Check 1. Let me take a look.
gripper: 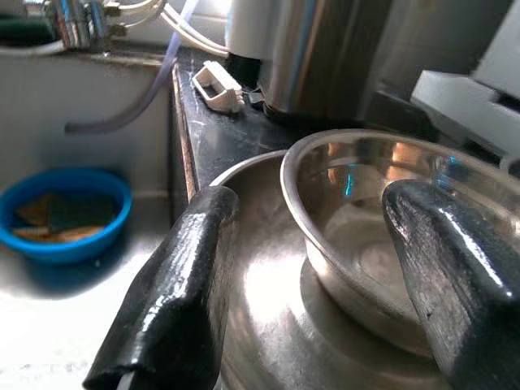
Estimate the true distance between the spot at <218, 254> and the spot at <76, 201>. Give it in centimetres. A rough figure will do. 47 cm.
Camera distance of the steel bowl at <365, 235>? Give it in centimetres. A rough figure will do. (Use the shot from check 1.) 18 cm.
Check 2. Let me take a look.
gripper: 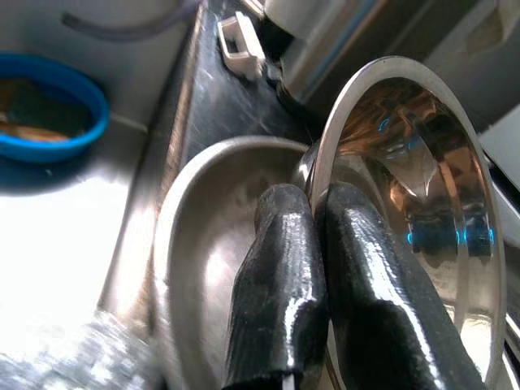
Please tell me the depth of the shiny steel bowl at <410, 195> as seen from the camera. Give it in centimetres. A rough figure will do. 18 cm.
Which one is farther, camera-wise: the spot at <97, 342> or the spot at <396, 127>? The spot at <396, 127>.
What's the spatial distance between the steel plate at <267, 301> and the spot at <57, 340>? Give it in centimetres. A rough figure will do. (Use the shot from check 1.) 30 cm.
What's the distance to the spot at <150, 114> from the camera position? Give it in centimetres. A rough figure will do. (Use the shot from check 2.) 48 cm.
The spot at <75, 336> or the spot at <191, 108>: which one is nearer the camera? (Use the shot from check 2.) The spot at <75, 336>.
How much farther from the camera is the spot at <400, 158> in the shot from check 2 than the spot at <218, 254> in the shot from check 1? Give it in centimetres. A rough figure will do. 11 cm.
